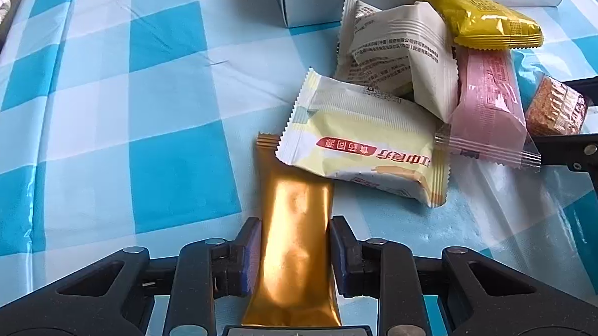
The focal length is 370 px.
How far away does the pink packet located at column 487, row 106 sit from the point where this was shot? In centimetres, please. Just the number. 17.0
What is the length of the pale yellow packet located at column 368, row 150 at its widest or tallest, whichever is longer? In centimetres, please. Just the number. 8.5
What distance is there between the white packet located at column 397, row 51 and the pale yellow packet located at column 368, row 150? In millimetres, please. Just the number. 53
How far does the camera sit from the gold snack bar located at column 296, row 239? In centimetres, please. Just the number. 14.5
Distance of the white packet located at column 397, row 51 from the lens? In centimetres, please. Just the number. 18.3
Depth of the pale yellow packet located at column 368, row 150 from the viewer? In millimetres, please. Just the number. 180
